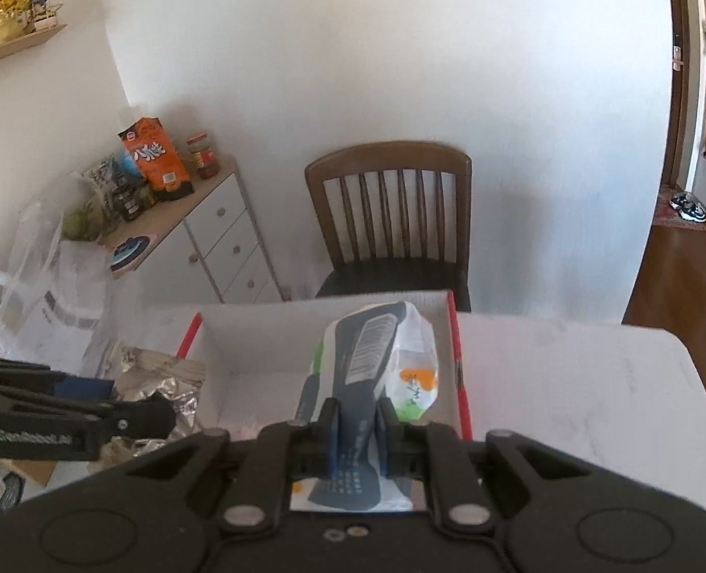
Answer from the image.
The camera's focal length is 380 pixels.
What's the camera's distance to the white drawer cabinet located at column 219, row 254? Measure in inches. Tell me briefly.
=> Maybe 41.8 inches.
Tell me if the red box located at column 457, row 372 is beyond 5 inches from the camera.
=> yep
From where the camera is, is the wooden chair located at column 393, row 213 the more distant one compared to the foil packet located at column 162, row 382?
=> yep
